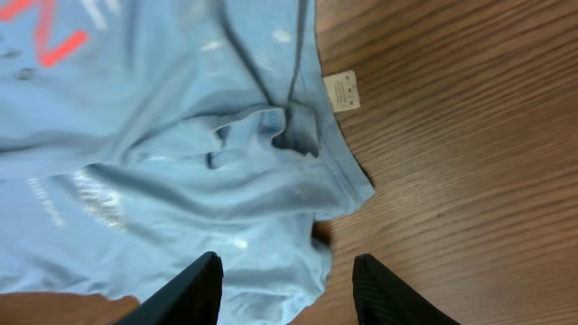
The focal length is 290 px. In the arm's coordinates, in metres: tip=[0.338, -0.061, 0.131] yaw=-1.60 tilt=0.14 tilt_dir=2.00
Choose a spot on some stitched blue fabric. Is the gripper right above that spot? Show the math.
Stitched blue fabric: at (177, 158)
Spot straight below the gripper: (311, 123)
Error right in the picture ≈ -0.112 m
Error up in the picture ≈ -0.039 m
Picture right, in the arm's axes = (cos(yaw), sin(yaw)) = (cos(-1.60), sin(-1.60)) = (-0.029, -1.000)
Picture up, in the arm's axes = (-sin(yaw), cos(yaw)) = (1.000, -0.029)
Move = error right · picture right + error up · picture up = -0.112 · (-0.029, -1.000) + (-0.039) · (1.000, -0.029) = (-0.036, 0.113) m
New position = tip + move = (0.338, -0.061) + (-0.036, 0.113) = (0.302, 0.052) m
Distance to move = √((-0.036)² + 0.113²) = 0.119 m
Lined up (within 0.02 m)? 0.119 ≥ 0.02, so no
